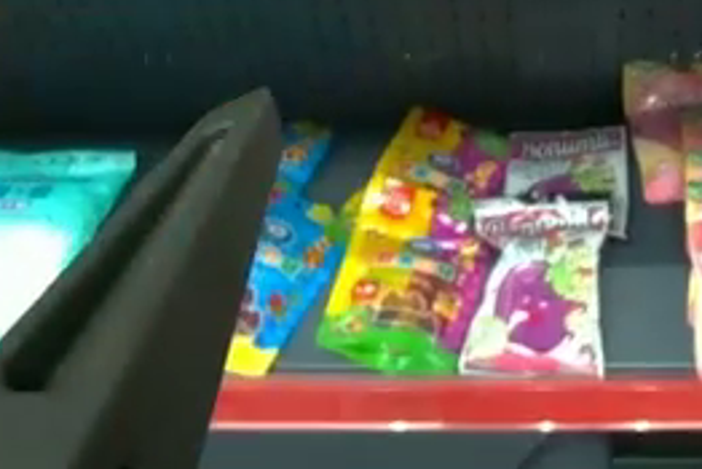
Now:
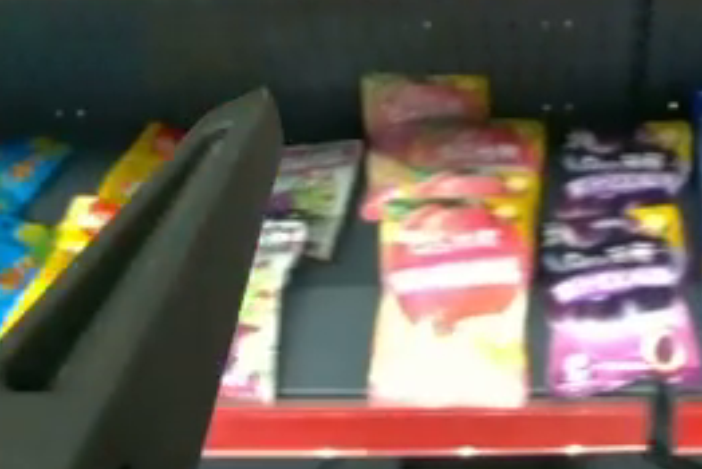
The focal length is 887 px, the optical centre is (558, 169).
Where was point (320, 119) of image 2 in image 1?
[578, 106]
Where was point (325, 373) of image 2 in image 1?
[648, 348]
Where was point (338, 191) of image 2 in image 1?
[617, 175]
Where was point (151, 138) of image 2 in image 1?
[415, 122]
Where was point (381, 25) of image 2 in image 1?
[657, 13]
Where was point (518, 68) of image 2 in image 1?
out of view
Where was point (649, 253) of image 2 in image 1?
out of view
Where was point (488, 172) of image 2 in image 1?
out of view
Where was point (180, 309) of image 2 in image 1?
on the gripper
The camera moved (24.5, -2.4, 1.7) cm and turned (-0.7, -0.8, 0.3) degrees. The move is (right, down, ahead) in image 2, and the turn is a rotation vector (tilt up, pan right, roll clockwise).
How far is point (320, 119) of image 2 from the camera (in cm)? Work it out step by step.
Match in image 1: (578, 106)
Lens distortion: small
Without the rotation = (578, 106) rotated by (0.7, 0.8, -0.3) degrees = (590, 95)
Disparity in x = 590 - 320 = 270 px
Pixels from centre = 590 - 558 = 32 px
Depth = (focal length * move right - pixels from centre * move ahead) / disparity = (887 * 24.5 - 32 * 1.7) / 270 = (21731.5 - 54.4) / 270 = 21677.1 / 270 = 80.3 cm
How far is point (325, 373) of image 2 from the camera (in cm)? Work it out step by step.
Match in image 1: (648, 348)
Lens distortion: small
Without the rotation = (648, 348) rotated by (0.7, 0.8, -0.3) degrees = (661, 337)
Disparity in x = 661 - 325 = 336 px
Pixels from centre = 661 - 558 = 103 px
Depth = (focal length * move right - pixels from centre * move ahead) / disparity = (887 * 24.5 - 103 * 1.7) / 336 = (21731.5 - 175.1) / 336 = 21556.4 / 336 = 64.2 cm
